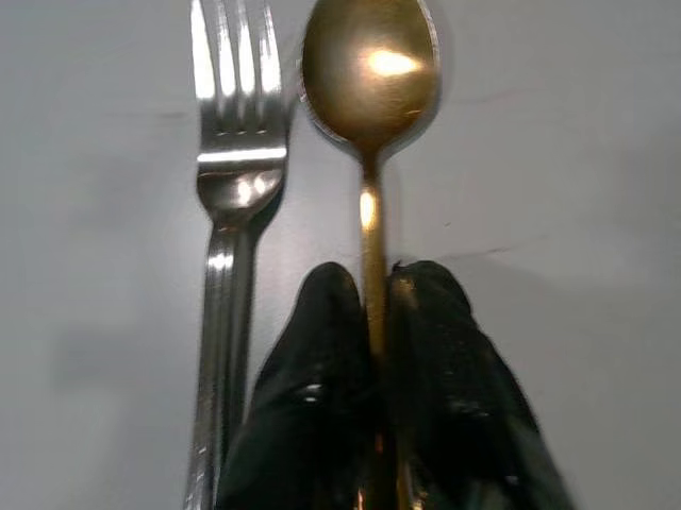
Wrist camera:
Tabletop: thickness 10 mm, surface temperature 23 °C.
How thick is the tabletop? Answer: 10 mm
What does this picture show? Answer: A silver fork and a gold spoon lie side by side on a plain grey surface, with two black gripper fingers around the spoon's handle.
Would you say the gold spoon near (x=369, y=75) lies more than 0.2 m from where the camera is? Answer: Nope
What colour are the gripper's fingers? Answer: The gripper's fingers are black.
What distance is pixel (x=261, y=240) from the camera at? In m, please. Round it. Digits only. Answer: 0.11
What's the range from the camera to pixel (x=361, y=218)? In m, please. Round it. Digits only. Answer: 0.11
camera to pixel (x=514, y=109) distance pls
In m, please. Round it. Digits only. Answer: 0.11
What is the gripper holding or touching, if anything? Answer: The gold spoon's handle
